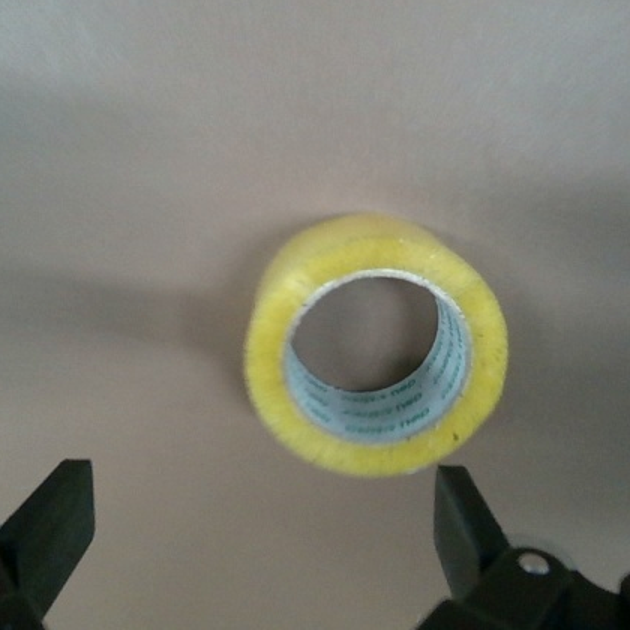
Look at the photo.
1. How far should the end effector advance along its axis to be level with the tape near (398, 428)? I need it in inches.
3.2
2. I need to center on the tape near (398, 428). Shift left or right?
right
